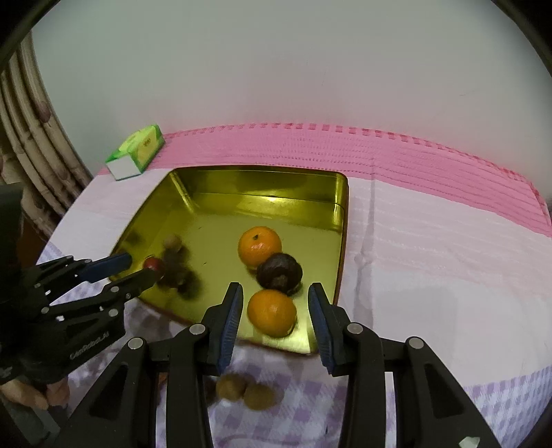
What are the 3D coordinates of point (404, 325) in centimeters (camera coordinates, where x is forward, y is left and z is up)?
(15.0, -11.5, -8.1)

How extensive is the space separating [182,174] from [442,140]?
470 millimetres

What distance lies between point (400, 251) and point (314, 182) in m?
0.119

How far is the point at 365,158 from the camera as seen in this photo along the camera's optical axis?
295 millimetres

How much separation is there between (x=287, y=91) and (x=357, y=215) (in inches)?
11.05

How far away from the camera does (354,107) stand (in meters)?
0.320

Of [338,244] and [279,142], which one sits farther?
[279,142]

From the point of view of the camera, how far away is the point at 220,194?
28.6 cm

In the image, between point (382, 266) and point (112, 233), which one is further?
point (112, 233)

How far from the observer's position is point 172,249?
233mm

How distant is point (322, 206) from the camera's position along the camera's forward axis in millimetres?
244

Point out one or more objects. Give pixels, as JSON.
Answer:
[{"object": "red fruit", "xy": [154, 264]}]

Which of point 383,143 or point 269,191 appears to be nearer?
point 269,191

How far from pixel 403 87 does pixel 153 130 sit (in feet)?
1.751

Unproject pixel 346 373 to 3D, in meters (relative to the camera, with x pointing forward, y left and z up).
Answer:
(0.065, -0.027, -0.053)

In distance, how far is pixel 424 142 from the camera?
11.81 inches

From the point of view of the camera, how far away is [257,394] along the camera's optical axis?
123mm

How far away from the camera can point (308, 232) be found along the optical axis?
0.228m
